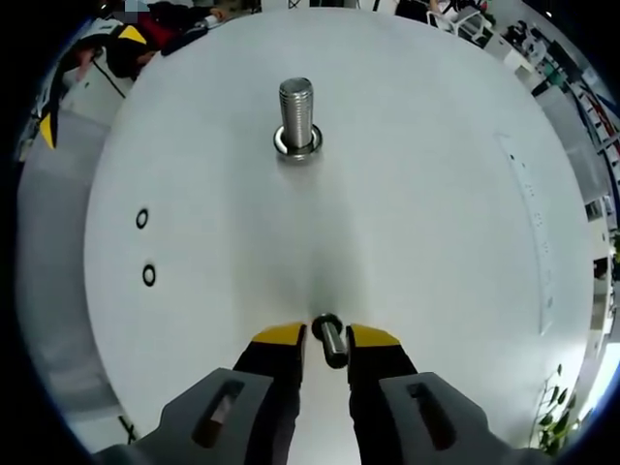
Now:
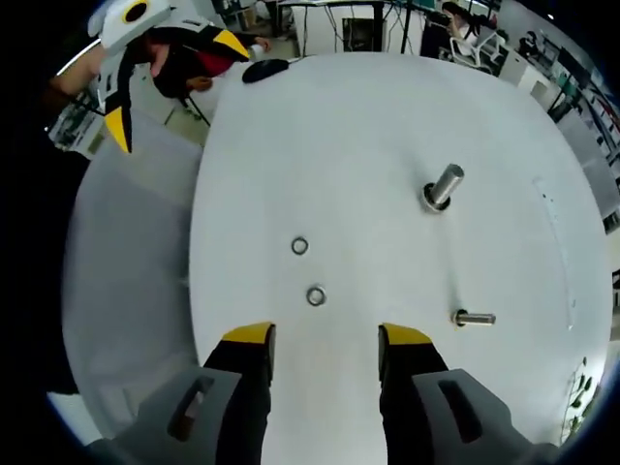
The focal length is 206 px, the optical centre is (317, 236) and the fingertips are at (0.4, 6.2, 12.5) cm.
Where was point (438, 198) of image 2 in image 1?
[298, 139]
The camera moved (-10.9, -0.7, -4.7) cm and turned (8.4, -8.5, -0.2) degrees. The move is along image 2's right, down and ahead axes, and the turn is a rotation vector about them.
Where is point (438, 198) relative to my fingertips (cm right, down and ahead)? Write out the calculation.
Match in image 1: (298, 139)
Lens distortion: too large to triangulate
Estimated depth ≈ 18.0 cm
Right of the camera ≈ 12.2 cm
Down from the camera ≈ -3.9 cm
From the fingertips = (right, down, depth) - fingertips = (12.2, -3.9, 18.0) - (0.4, 6.2, 12.5) = (11.8, -10.1, 5.5) cm
Would closing now pinch that exact spot? no
